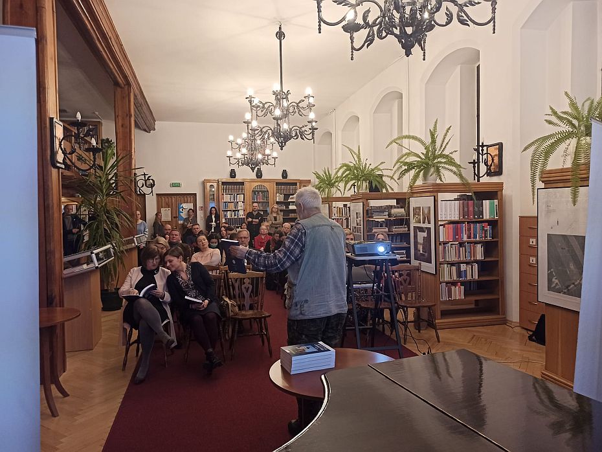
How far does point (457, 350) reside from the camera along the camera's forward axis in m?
2.14

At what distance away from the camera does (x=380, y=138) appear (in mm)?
10586

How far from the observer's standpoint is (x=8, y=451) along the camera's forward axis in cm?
137

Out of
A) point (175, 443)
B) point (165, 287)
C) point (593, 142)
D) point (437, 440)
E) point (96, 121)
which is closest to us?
point (437, 440)

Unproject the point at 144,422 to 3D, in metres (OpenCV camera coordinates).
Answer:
(-1.19, 1.49, 3.38)

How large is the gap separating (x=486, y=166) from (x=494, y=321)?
2265 millimetres

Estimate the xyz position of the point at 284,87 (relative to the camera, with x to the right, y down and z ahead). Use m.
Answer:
(-0.39, -3.29, 10.54)

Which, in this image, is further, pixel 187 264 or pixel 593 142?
pixel 187 264

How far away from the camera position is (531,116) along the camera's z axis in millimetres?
5938

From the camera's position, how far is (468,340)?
17.8 ft

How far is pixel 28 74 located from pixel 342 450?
1.52 m

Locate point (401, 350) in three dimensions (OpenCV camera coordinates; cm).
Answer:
(100, 124, 441)

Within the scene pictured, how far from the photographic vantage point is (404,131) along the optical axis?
8.99 m

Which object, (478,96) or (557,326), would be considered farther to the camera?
(478,96)

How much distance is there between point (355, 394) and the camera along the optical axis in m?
1.68

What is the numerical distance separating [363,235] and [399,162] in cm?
134

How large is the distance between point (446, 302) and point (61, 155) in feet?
17.0

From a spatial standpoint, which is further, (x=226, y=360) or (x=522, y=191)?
(x=522, y=191)

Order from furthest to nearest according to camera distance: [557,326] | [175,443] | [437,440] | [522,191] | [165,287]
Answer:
1. [522,191]
2. [165,287]
3. [557,326]
4. [175,443]
5. [437,440]

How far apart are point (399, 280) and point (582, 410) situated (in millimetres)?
4212

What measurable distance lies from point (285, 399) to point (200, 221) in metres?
10.8

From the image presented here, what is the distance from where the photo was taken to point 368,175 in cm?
834

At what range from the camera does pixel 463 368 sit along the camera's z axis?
74.0 inches
